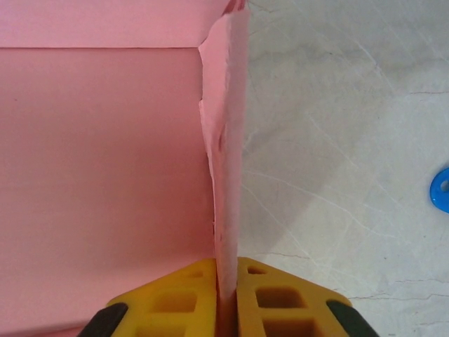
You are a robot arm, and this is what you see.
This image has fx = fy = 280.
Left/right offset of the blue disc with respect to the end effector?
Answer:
Right 100 mm.
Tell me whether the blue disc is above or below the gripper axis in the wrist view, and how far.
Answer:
Up 10 mm.
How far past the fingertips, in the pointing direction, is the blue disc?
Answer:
44 mm.
